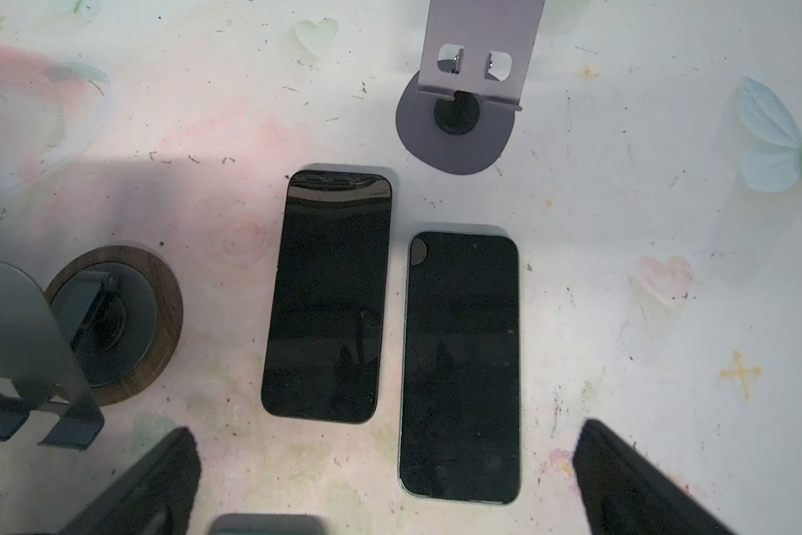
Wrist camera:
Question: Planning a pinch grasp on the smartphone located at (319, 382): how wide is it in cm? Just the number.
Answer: 7.2

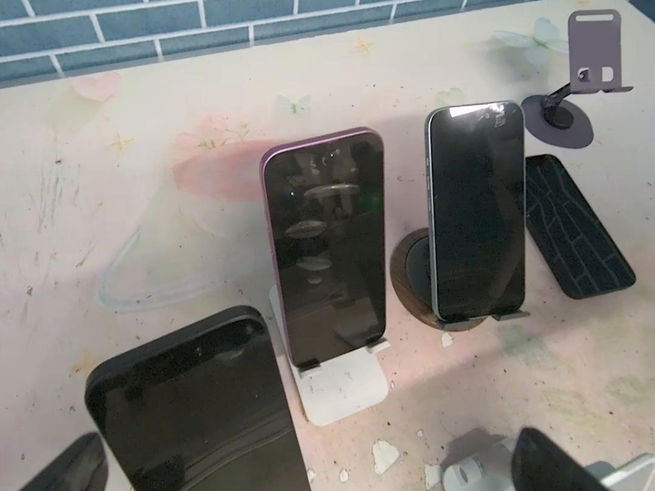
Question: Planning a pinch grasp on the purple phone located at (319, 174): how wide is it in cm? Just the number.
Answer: 7.0

